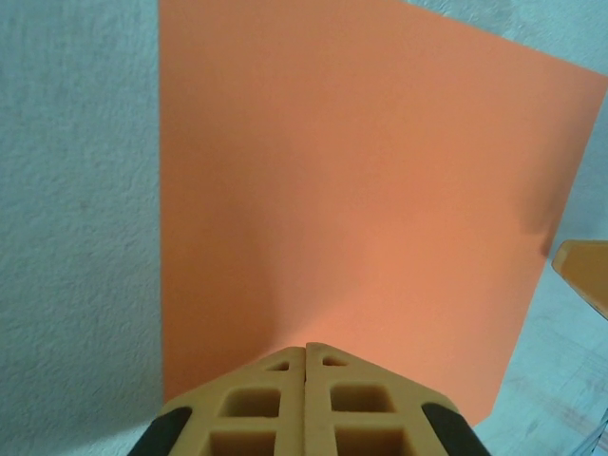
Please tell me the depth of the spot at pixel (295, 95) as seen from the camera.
3.1in

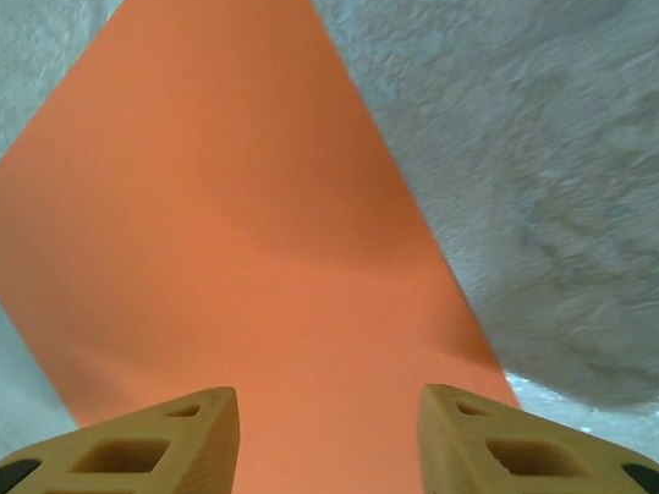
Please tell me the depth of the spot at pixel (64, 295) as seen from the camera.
6.9in

